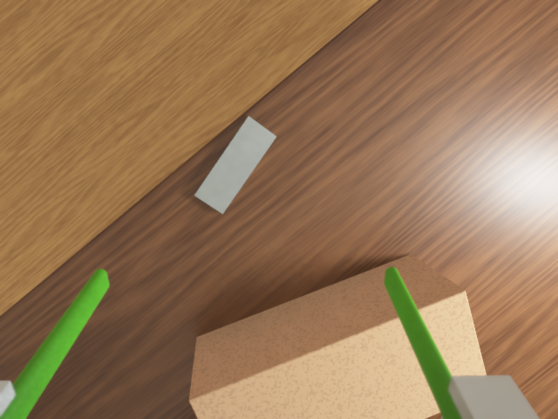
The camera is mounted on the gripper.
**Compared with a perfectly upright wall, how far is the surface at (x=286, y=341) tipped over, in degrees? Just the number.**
0

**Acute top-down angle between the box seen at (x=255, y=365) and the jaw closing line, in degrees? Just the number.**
19

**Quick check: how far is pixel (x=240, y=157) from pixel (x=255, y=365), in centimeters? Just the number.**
19.7

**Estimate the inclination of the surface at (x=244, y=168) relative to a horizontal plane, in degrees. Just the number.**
0

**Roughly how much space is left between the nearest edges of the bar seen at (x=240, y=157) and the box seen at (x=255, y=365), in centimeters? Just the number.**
12.1

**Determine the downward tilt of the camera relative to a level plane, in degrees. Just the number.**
76

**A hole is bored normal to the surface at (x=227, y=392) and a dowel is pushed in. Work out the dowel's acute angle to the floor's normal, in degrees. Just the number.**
1

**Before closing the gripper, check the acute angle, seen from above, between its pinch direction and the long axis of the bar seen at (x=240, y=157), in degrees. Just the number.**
54

